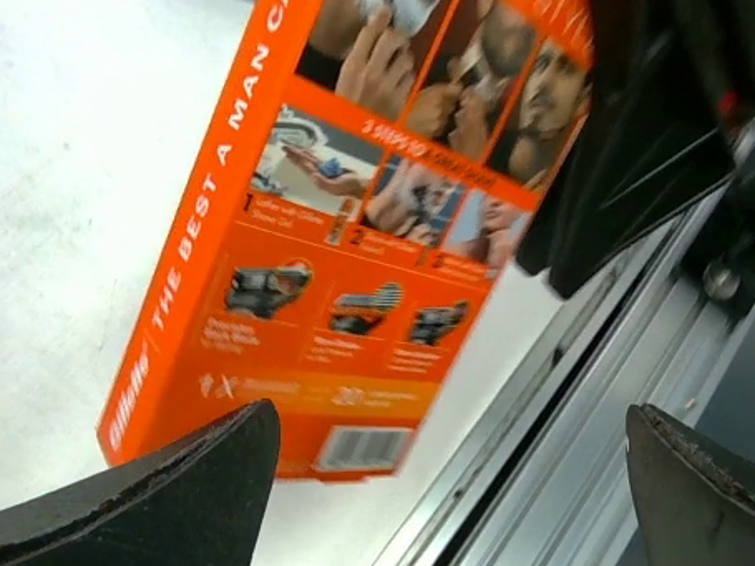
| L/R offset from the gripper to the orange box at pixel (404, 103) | 1.5 centimetres left |
